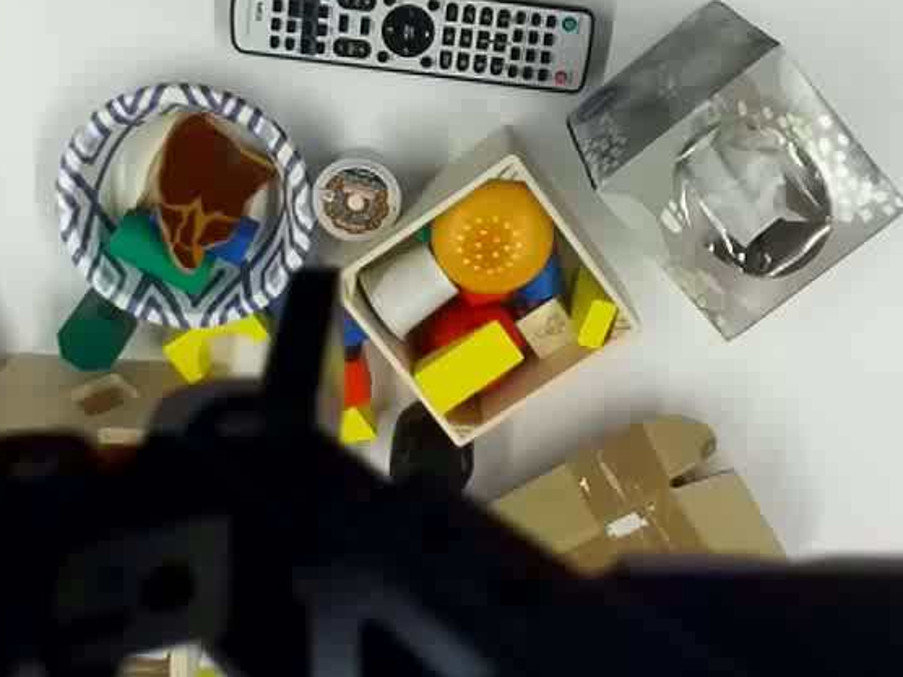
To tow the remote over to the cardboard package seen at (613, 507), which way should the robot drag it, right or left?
right
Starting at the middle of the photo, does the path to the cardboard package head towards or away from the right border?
towards
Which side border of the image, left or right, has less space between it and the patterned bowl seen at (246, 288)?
left
